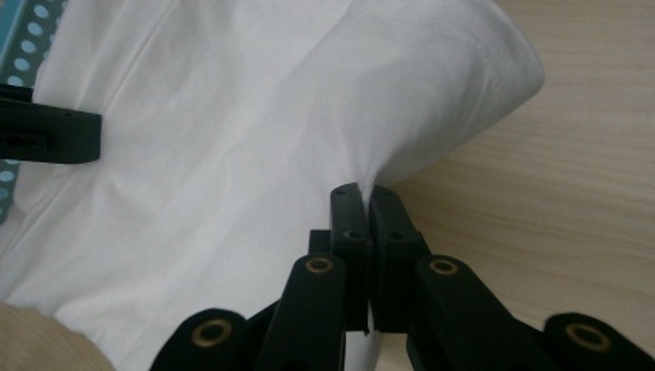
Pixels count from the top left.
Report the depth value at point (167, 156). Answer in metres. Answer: It's 0.160m away.
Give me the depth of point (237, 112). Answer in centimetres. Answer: Approximately 15.7cm.
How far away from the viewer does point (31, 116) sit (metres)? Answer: 0.119m or so.
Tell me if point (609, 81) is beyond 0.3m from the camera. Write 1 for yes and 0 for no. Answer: 0
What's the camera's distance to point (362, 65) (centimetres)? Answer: Roughly 11.3cm from the viewpoint.
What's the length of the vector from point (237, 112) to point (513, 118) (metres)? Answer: Best guess: 0.159m.
